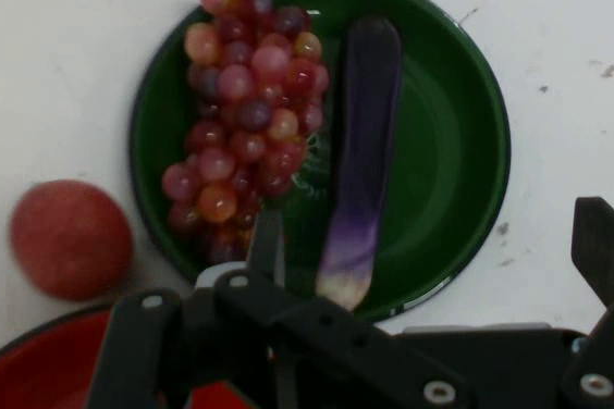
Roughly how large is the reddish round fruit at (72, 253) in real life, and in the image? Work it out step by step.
True span ~ 6.6 cm
Opposite edges: (63, 179), (78, 301)
Span in pixels = sqrt((78 - 63)**2 + (301 - 179)**2) = 123 px
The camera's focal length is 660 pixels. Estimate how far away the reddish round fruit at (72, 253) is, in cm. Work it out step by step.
Distance from the camera = focal length * true span / span in pixels = 660 * 6.6 / 123 = 35.4 cm
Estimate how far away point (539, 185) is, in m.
0.416
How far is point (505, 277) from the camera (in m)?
0.396
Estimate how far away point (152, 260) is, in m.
0.385
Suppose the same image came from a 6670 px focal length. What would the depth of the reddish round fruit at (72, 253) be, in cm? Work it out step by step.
Distance from the camera = focal length * true span / span in pixels = 6670 * 6.6 / 123 = 357.9 cm
